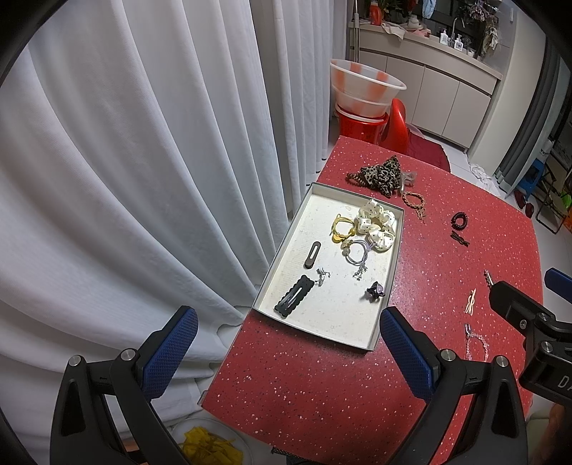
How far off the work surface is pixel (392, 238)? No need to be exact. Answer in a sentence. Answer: Pixel (392, 238) is 2 centimetres above the work surface.
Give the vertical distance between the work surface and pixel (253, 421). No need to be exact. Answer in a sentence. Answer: Relative to the work surface, the height of pixel (253, 421) is 0 centimetres.
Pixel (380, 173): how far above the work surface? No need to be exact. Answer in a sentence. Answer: Relative to the work surface, the height of pixel (380, 173) is 3 centimetres.
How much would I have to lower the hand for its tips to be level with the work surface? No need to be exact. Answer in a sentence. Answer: To bring its tips level with the work surface, the hand must descend 24 centimetres.
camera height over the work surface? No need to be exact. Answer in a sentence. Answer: The camera is 37 centimetres above the work surface.
